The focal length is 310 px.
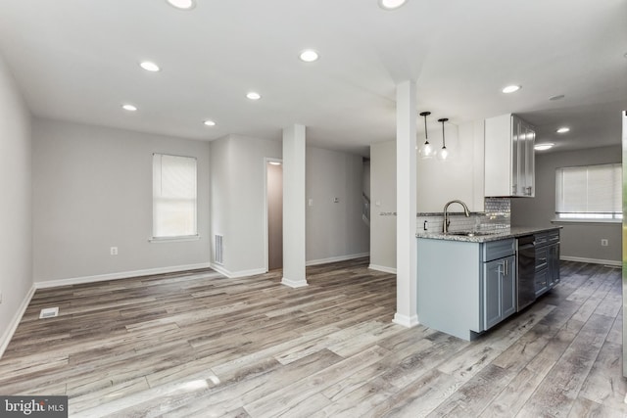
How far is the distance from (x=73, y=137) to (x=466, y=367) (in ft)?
18.5

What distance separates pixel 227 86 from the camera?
10.3ft

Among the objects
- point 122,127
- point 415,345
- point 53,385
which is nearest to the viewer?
point 53,385

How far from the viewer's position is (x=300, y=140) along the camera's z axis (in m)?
4.61

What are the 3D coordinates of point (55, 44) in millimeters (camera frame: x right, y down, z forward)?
(-1924, -1227, 2299)

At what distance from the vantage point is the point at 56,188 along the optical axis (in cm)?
444

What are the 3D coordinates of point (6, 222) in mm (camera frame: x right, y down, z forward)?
(-2664, 119, 2676)

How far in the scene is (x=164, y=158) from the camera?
531 centimetres

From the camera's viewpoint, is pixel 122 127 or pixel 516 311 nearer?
pixel 516 311

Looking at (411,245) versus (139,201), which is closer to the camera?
(411,245)

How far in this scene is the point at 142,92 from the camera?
3270mm

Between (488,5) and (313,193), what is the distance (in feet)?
15.1

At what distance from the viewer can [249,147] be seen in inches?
209

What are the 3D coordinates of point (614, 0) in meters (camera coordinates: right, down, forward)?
(1.77, -1.22, 1.81)

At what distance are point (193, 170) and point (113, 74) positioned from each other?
2888mm

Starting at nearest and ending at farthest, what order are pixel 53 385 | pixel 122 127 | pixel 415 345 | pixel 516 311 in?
pixel 53 385, pixel 415 345, pixel 516 311, pixel 122 127

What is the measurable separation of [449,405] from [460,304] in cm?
113

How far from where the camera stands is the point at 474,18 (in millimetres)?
1995

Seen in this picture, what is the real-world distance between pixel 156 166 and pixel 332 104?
3.35m

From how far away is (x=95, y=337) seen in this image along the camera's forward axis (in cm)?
277

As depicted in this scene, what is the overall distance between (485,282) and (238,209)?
12.4 ft

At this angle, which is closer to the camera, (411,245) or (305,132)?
(411,245)

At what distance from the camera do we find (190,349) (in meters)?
2.53
